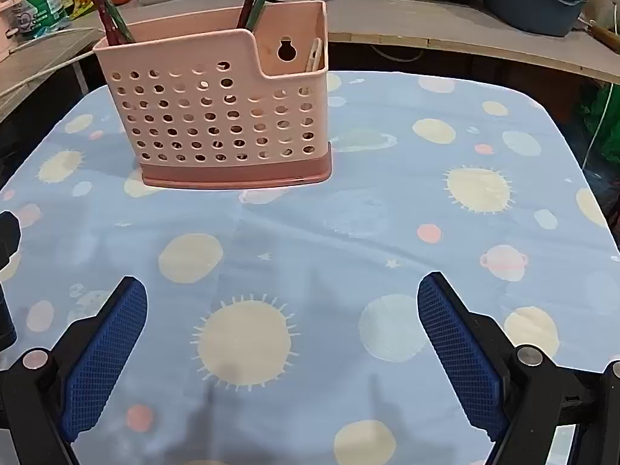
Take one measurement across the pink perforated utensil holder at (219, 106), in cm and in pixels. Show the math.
Physical size ≈ 15.9 cm
Edges: (208, 10), (223, 188)
Size in pixels = √((223 - 208)² + (188 - 10)²) = 179 px
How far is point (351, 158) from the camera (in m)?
0.349
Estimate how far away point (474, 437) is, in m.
0.159
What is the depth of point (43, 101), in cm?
56.2
